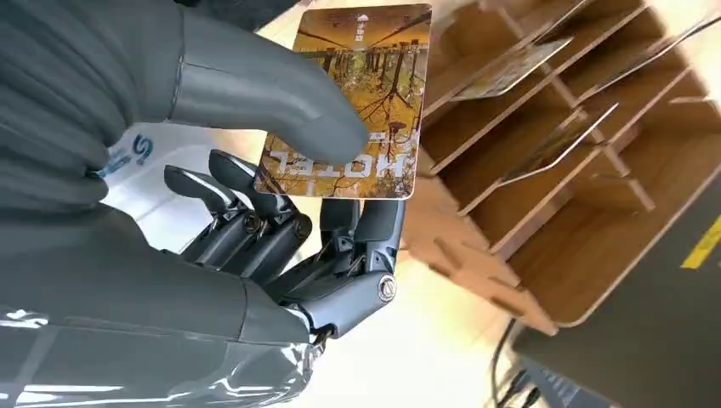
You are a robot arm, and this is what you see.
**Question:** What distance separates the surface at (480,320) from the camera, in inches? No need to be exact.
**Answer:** 15in

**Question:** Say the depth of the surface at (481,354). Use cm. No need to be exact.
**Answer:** 39cm

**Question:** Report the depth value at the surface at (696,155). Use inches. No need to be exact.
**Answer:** 10in

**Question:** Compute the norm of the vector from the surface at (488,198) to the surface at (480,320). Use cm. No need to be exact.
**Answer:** 20cm

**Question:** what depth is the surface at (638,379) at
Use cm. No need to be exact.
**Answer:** 28cm

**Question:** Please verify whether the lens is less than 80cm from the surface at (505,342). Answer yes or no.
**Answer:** Yes

